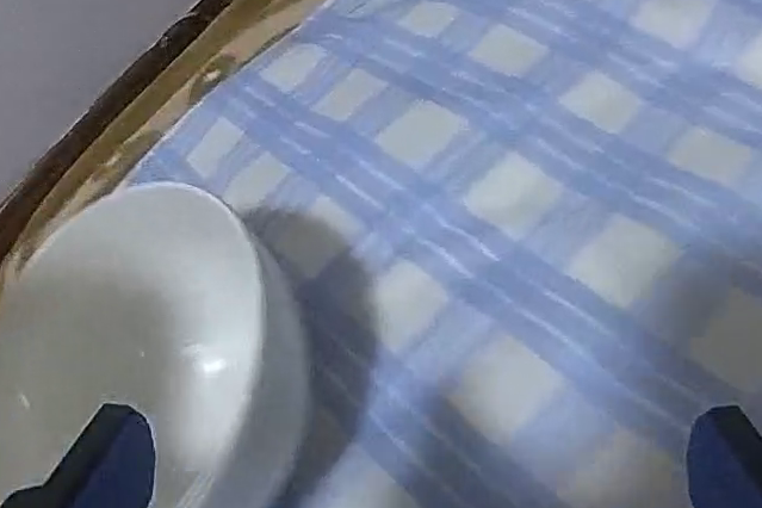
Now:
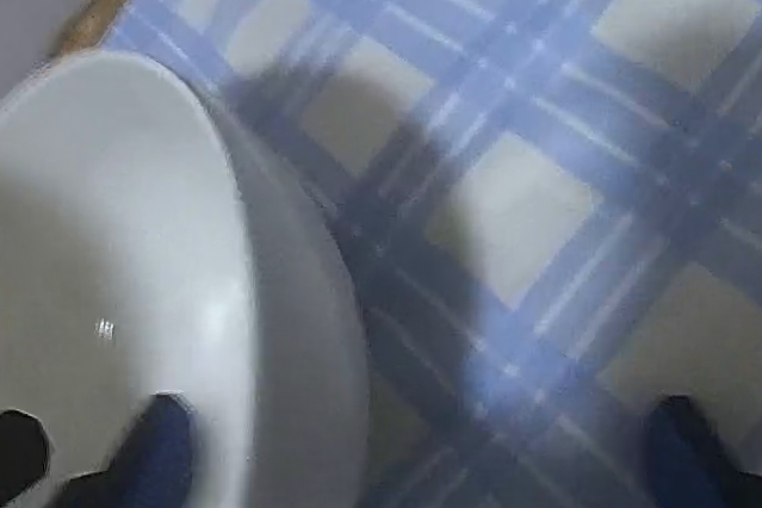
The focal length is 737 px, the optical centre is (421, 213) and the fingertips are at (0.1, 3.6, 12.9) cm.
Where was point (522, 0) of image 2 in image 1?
[424, 182]
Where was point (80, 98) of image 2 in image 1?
[148, 211]
